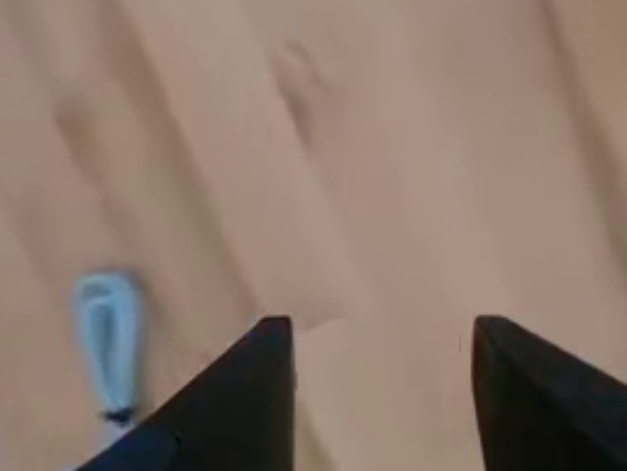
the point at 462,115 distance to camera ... 26 centimetres
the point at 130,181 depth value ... 31 centimetres
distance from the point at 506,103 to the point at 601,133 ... 3 centimetres
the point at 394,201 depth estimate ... 28 centimetres
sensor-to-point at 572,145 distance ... 25 centimetres
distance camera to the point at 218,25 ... 28 centimetres
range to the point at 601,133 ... 25 centimetres
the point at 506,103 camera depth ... 25 centimetres
